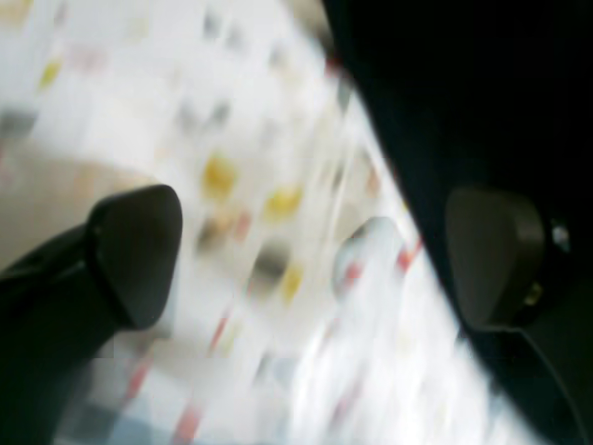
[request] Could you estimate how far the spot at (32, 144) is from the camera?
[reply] 11.0 cm
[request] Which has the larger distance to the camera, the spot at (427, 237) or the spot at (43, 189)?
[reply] the spot at (427, 237)
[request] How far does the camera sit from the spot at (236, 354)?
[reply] 11.7 cm
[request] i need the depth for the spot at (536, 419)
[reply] 13.8 cm
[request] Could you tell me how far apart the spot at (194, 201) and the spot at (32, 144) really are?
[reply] 5.0 cm
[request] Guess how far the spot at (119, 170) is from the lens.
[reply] 11.5 cm
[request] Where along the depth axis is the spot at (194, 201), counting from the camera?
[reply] 11.9 cm
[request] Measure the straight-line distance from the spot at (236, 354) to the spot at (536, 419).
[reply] 13.3 cm
